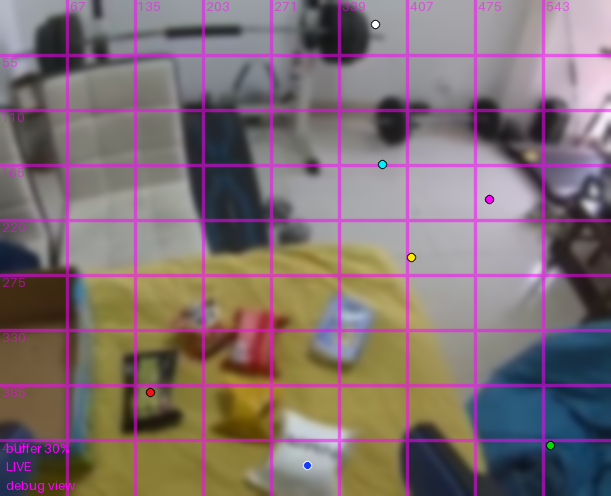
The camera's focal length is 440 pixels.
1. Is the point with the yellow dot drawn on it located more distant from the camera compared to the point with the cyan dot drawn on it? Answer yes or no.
No.
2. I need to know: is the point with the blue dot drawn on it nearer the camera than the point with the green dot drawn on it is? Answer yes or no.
Yes.
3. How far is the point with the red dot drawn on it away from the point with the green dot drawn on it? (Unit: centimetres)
Around 81 centimetres.
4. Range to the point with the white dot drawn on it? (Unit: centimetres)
Around 224 centimetres.
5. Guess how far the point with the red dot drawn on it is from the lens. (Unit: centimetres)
Around 53 centimetres.
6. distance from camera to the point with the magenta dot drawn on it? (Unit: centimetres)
Around 232 centimetres.
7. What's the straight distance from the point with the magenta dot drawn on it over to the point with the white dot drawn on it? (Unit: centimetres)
Around 115 centimetres.
